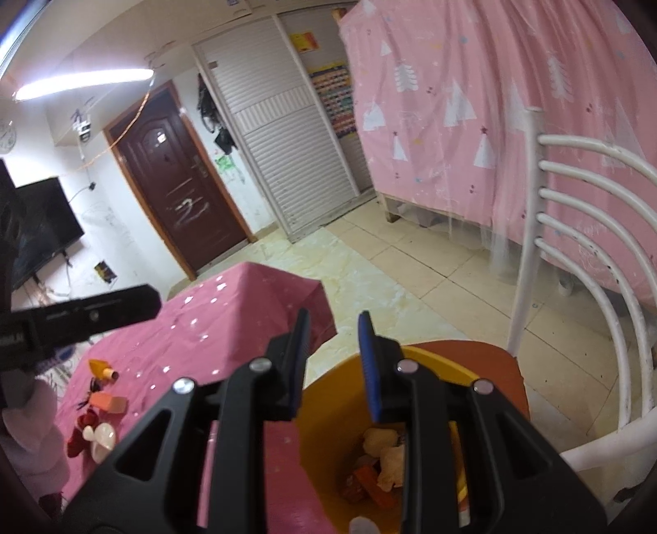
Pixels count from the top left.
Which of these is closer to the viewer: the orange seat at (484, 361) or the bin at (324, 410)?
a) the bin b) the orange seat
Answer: a
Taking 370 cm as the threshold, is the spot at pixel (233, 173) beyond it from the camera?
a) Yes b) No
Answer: b
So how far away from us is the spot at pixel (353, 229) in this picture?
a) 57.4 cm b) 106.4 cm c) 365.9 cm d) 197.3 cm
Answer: d
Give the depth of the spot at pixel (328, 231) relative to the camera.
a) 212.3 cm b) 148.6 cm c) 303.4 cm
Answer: a
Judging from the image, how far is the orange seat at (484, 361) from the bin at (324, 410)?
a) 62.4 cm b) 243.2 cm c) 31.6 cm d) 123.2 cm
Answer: c
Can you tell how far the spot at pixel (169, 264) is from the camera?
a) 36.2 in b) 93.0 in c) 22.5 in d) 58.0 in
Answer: b
